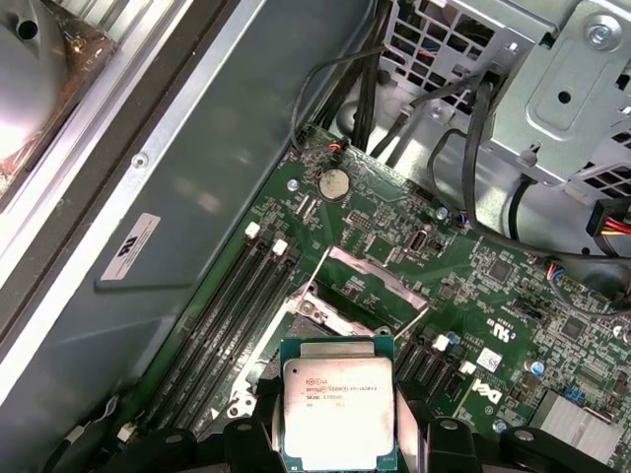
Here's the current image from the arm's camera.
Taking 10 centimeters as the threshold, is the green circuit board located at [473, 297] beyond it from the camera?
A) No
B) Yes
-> B
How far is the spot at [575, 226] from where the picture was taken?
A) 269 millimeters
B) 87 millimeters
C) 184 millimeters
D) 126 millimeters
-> A
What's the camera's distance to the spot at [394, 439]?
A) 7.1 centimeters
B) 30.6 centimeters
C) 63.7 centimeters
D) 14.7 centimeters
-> D
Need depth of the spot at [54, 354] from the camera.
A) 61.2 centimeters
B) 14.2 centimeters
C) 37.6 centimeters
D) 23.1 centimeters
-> B
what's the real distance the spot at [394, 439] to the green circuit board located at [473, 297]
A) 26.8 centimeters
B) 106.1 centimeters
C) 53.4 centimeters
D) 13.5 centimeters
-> D
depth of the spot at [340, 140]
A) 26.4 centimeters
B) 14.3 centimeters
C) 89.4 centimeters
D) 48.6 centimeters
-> A
